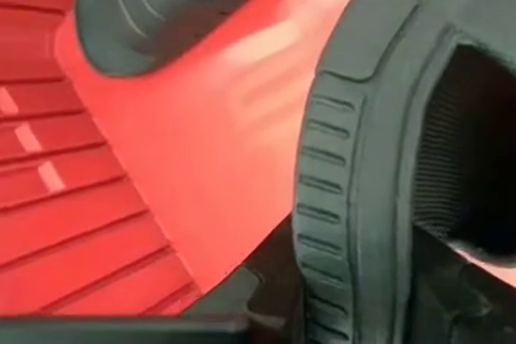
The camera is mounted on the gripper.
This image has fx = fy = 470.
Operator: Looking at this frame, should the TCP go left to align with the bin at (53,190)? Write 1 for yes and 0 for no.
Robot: 1
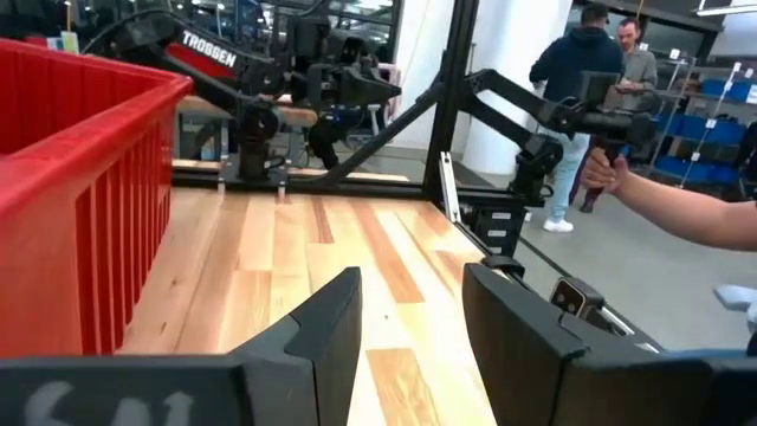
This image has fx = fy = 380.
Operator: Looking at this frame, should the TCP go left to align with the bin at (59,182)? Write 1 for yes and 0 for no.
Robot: 1
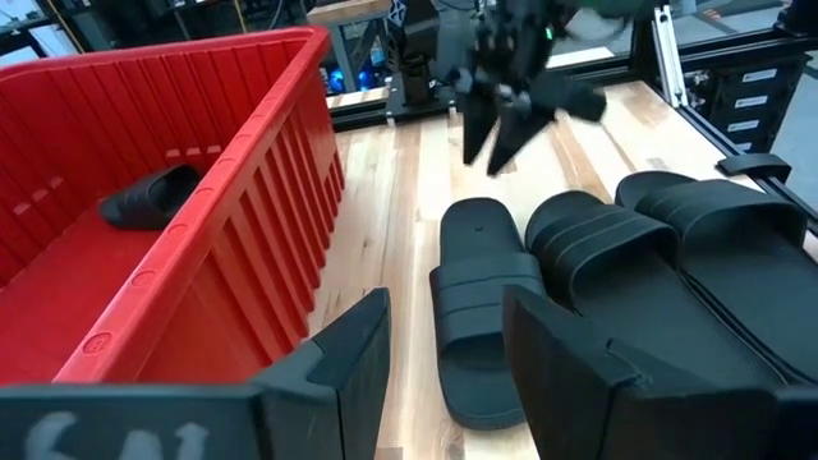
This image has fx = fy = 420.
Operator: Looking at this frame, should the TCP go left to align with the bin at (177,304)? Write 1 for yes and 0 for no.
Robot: 1
